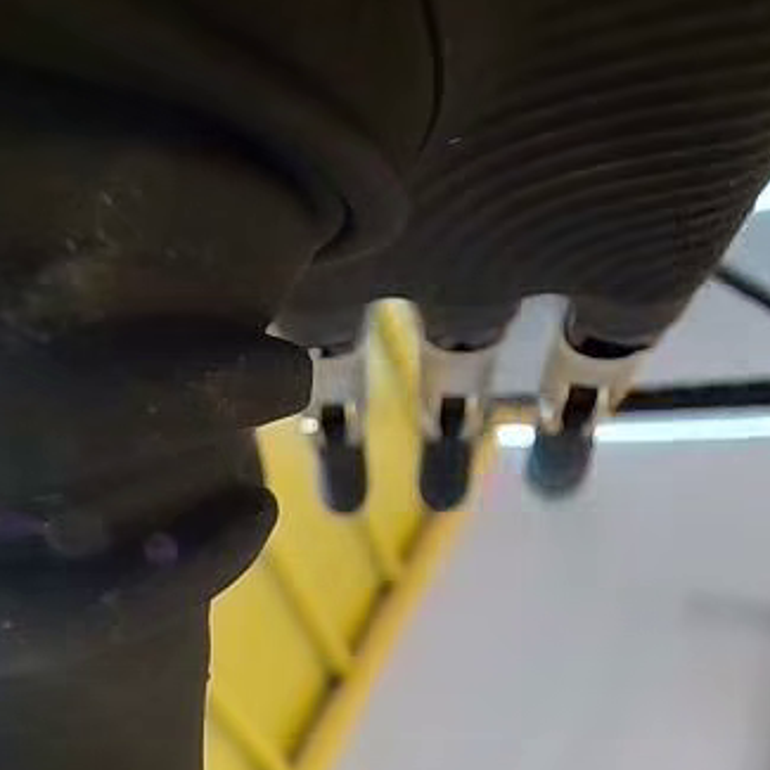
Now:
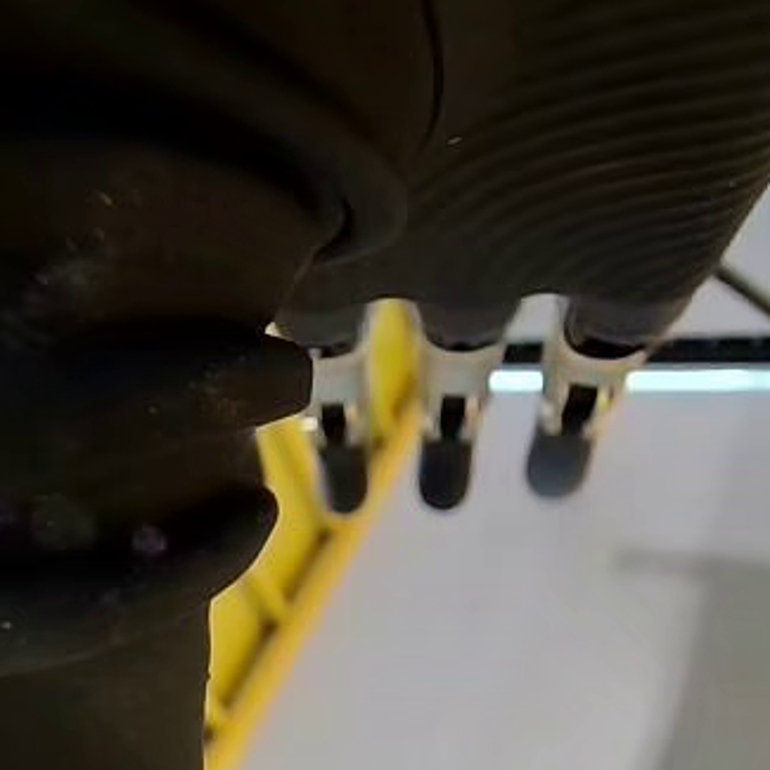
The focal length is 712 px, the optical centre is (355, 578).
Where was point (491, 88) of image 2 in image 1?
on the gripper
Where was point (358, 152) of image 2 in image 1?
on the gripper
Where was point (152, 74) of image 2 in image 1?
on the gripper
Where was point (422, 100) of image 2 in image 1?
on the gripper
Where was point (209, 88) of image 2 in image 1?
on the gripper
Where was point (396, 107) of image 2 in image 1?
on the gripper
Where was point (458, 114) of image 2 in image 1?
on the gripper
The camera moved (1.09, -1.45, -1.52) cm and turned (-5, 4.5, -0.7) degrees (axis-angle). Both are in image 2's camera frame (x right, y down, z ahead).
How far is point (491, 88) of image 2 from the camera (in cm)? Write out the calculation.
Match in image 1: it moves with the camera, so can't triangulate
Depth by eye: about 5.8 cm
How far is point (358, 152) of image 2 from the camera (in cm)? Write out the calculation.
Match in image 1: it moves with the camera, so can't triangulate
Depth by eye: about 5.8 cm
